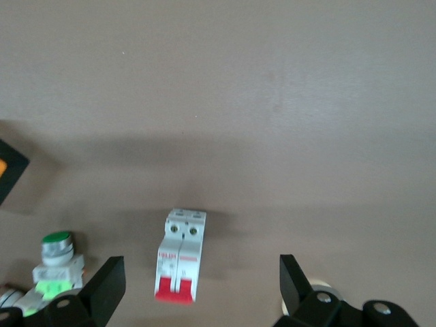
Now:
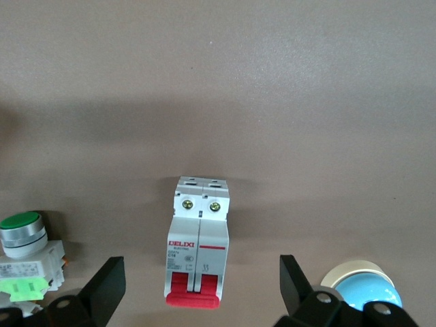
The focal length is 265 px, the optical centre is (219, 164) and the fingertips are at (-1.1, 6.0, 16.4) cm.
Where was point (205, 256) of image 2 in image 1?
[183, 264]
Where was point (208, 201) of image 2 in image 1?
[189, 226]
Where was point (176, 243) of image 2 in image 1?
[164, 255]
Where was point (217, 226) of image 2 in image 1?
[194, 244]
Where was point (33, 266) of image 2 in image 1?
[62, 272]
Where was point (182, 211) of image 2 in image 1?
[170, 233]
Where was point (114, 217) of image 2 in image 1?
[123, 238]
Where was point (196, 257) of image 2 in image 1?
[177, 266]
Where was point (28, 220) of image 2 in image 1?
[61, 237]
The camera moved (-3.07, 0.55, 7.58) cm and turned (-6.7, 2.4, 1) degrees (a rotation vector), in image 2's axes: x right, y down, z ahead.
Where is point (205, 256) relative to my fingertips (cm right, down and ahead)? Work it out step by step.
In image 1: (183, 264)
Lens distortion: small
Corrected for the turn = (183, 264) rotated by (6.7, -2.4, -1) degrees = (175, 231)
Disparity in x = 175 - 205 = -30 px
Pixels from centre = 175 - 219 = -44 px
Depth = (focal length * move right - pixels from centre * move ahead) / disparity = (265 * (-3.07) - (-44) * 7.58) / (-30) = (-813.55 - (-333.52)) / (-30) = -480.03 / (-30) = 16.0 cm
Right of the camera = (x - centre x) * depth / focal length = (205 - 219) * 16.0 / 265 = -0.8 cm
Down from the camera = (y - centre y) * depth / focal length = (256 - 164) * 16.0 / 265 = 5.6 cm
Offset = (right, down, depth) - fingertips = (-0.8, 5.6, 16.0) - (-1.1, 6.0, 16.4) = (0.3, -0.4, -0.4) cm
Between the fingers? yes
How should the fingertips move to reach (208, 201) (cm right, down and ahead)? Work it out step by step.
In image 1: (189, 226)
Lens distortion: small
Corrected for the turn = (189, 226) rotated by (6.7, -2.4, -1) degrees = (179, 195)
Disparity in x = 179 - 208 = -29 px
Pixels from centre = 179 - 219 = -40 px
Depth = (focal length * move right - pixels from centre * move ahead) / disparity = (265 * (-3.07) - (-40) * 7.58) / (-29) = (-813.55 - (-303.2)) / (-29) = -510.35 / (-29) = 17.6 cm
Right of the camera = (x - centre x) * depth / focal length = (208 - 219) * 17.6 / 265 = -0.7 cm
Down from the camera = (y - centre y) * depth / focal length = (201 - 164) * 17.6 / 265 = 2.5 cm
Offset = (right, down, depth) - fingertips = (-0.7, 2.5, 17.6) - (-1.1, 6.0, 16.4) = (0.4, -3.5, 1.2) cm
Between the fingers? no
